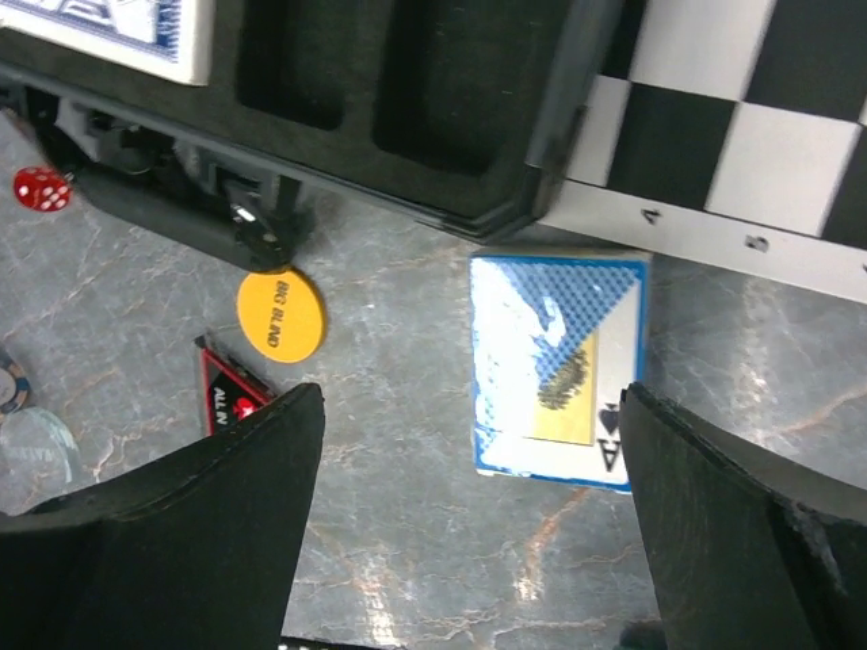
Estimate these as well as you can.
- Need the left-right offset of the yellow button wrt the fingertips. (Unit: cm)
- left by 9.1 cm
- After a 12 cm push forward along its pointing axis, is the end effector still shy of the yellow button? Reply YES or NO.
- NO
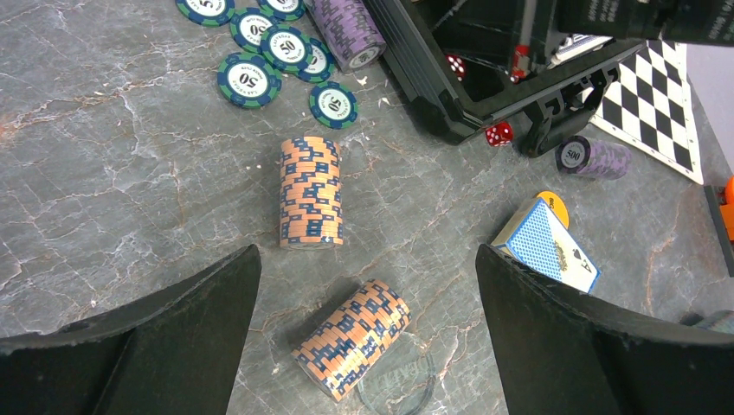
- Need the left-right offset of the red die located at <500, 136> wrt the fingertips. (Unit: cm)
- right by 12.3 cm
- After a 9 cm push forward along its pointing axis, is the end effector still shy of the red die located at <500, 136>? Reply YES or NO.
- YES
